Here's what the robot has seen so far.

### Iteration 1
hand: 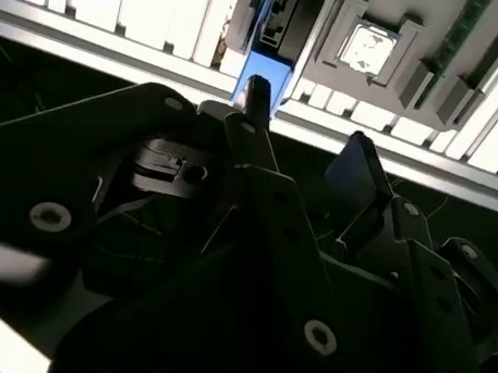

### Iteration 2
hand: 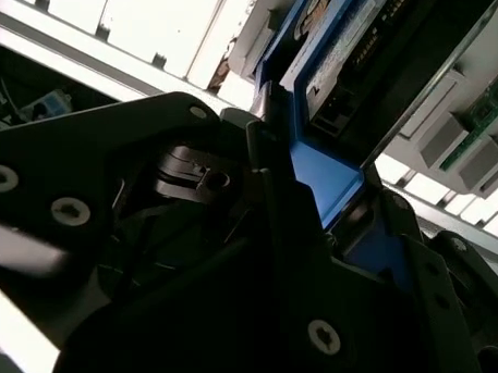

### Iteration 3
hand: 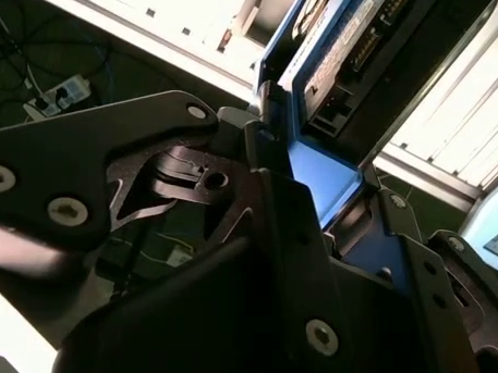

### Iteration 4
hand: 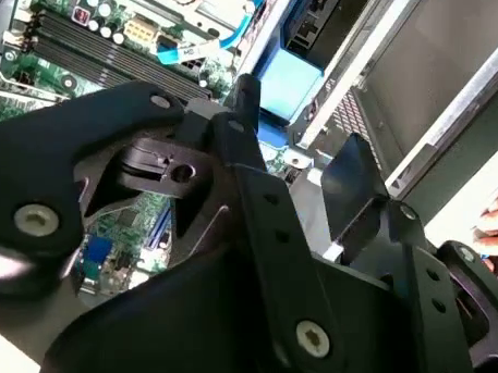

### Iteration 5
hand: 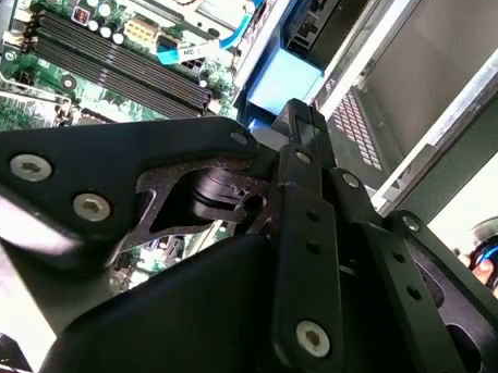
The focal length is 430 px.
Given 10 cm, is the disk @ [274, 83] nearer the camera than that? No
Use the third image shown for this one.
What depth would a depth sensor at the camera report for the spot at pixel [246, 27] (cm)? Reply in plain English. I'd say 39.5 cm.
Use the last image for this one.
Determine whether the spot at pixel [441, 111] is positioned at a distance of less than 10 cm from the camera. No
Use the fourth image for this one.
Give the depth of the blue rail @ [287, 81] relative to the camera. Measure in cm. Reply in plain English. It's roughly 17.3 cm from the lens.
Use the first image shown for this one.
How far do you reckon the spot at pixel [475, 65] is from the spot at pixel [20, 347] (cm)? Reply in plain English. Best guess: 35.5 cm.
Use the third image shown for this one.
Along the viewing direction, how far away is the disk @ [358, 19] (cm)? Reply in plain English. 12.7 cm, roughly.
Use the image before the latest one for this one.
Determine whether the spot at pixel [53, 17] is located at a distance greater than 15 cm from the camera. Yes
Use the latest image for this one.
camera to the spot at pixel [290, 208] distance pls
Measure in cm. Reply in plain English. Estimated at 9.2 cm.
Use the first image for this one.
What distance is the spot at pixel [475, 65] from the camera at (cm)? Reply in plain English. 32.4 cm, roughly.
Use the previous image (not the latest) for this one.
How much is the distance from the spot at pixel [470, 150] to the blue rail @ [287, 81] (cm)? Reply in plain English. My estimate is 8.0 cm.
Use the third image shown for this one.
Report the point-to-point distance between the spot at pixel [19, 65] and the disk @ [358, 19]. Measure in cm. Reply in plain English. Approximately 148.5 cm.
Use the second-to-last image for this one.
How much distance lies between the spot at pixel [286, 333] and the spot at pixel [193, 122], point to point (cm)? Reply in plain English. Straight line: 6.4 cm.
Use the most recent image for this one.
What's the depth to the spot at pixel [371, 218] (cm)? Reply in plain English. About 11.6 cm from the camera.
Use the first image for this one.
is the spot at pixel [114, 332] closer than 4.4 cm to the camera No
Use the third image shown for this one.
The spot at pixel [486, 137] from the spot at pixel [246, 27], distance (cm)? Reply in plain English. Straight line: 30.9 cm.
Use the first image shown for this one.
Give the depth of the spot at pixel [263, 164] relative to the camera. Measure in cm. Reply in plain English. Somewhere near 10.5 cm.
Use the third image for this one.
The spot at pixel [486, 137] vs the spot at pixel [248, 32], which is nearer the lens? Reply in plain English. The spot at pixel [248, 32].
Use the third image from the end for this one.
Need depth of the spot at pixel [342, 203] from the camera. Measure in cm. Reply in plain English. It's about 13.7 cm away.
